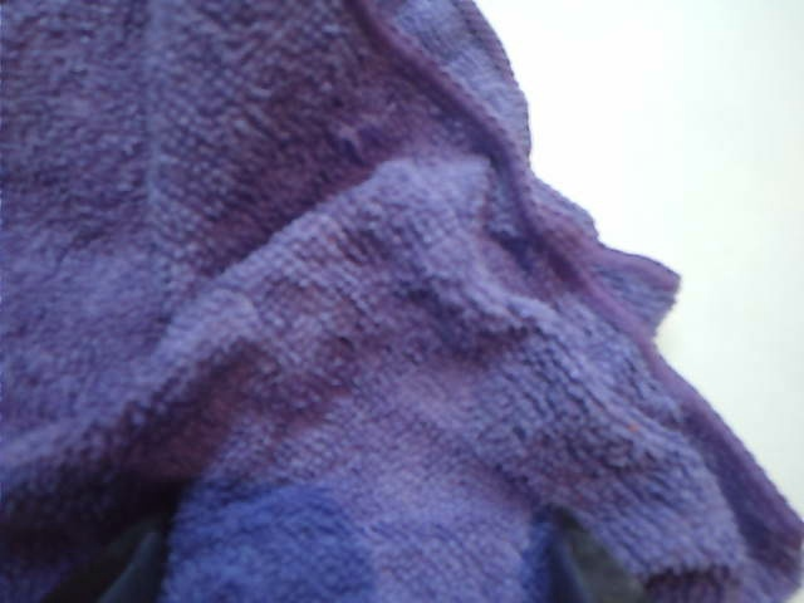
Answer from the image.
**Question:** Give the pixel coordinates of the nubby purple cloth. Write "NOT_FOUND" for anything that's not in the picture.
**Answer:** (377, 313)

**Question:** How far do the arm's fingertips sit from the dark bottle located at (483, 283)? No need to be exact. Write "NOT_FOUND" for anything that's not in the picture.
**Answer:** NOT_FOUND

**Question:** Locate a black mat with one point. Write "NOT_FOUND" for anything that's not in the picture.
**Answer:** NOT_FOUND

